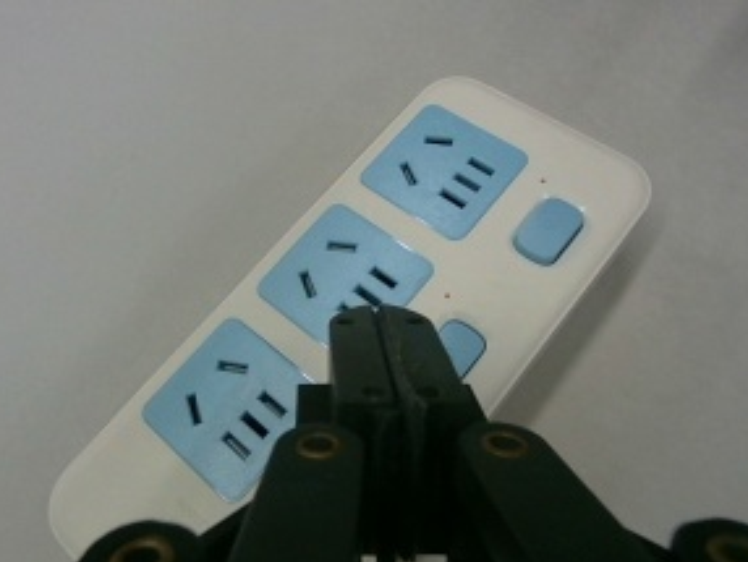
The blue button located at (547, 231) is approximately 1.2 centimetres in width.
